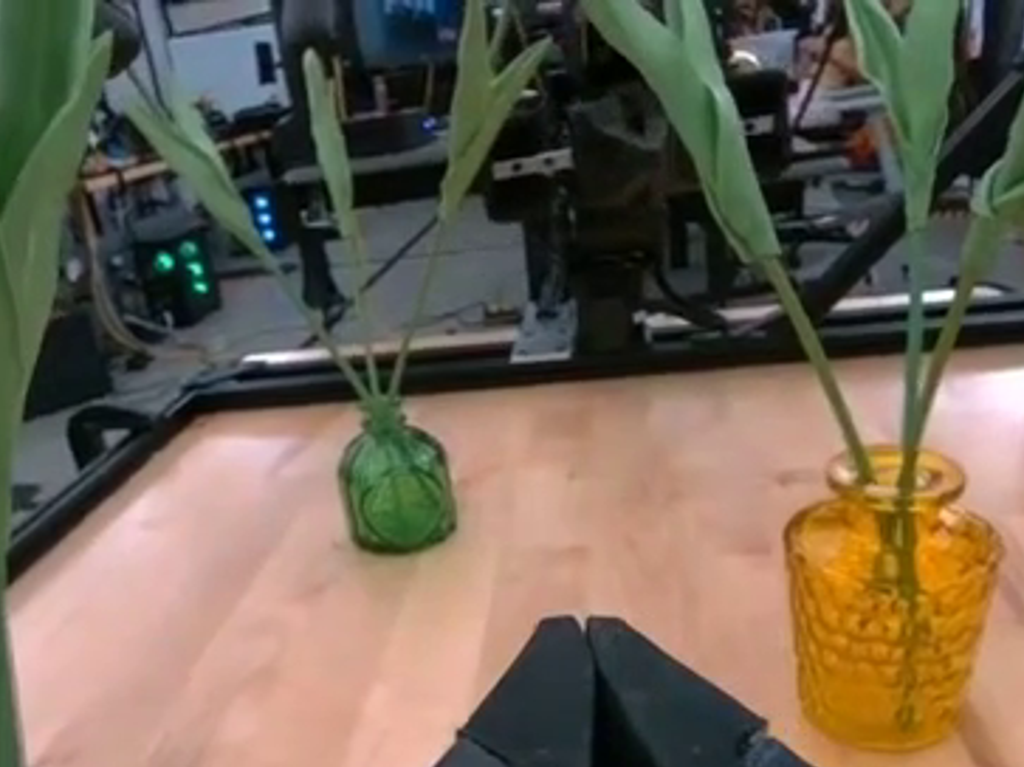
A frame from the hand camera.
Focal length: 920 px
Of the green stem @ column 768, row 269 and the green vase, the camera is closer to the green stem.
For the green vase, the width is 6 cm.
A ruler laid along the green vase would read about 9 cm.
